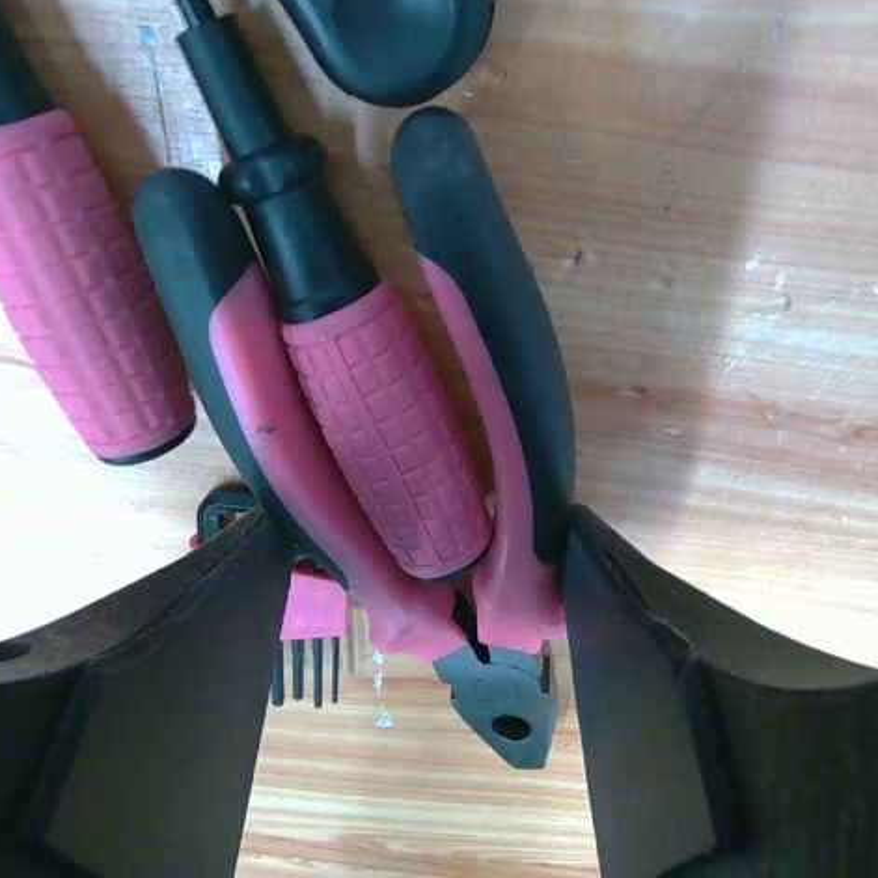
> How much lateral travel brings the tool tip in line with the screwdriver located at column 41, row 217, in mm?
Left 53 mm.
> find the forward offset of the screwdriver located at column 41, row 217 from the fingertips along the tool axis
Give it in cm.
0.8 cm.
